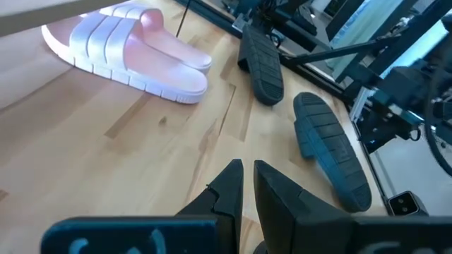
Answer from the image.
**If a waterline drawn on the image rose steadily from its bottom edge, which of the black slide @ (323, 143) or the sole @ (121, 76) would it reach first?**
the black slide

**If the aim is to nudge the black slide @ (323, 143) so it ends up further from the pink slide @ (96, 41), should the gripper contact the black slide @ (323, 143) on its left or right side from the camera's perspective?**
left

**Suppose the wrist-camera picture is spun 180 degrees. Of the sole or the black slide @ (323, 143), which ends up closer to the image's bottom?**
the sole

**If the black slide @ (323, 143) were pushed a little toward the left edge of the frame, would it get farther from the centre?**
no

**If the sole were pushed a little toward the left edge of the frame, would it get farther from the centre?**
yes

